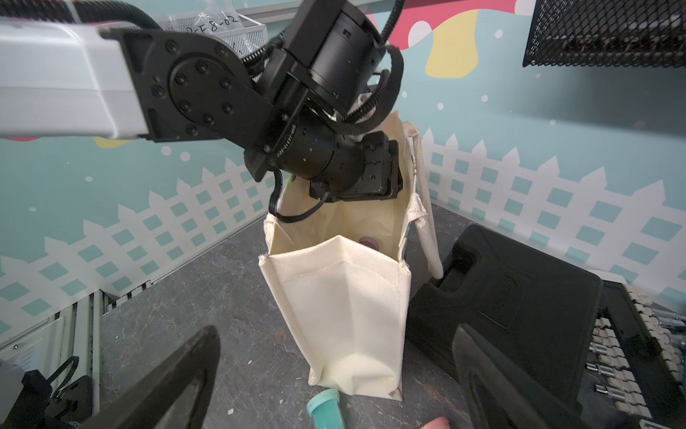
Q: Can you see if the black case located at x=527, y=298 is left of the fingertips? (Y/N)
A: N
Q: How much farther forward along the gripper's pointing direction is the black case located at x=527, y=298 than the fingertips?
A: 186 millimetres
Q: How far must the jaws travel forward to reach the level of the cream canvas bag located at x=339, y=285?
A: 111 millimetres
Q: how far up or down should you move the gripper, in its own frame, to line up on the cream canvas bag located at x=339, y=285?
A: 75 millimetres down
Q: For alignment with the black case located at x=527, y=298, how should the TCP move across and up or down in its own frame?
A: 263 millimetres right, then 167 millimetres down
